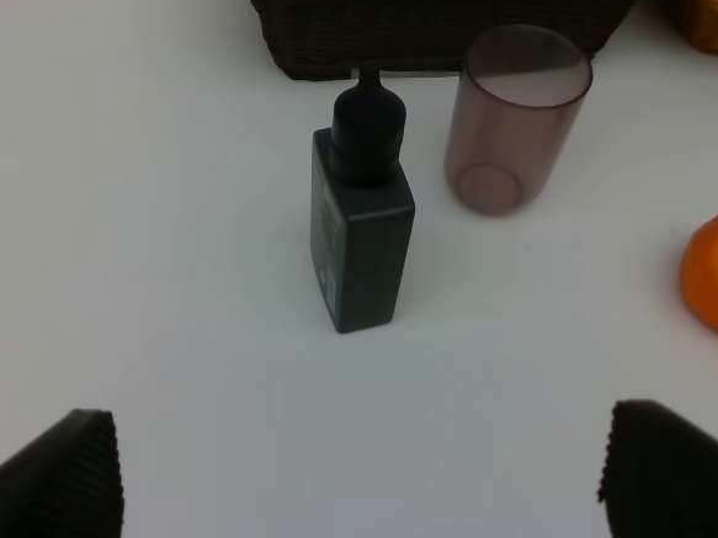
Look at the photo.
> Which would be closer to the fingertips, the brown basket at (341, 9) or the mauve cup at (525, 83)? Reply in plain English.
It would be the mauve cup.
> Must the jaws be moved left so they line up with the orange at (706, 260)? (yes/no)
no
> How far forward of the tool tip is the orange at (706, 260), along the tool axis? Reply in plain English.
10.4 inches.
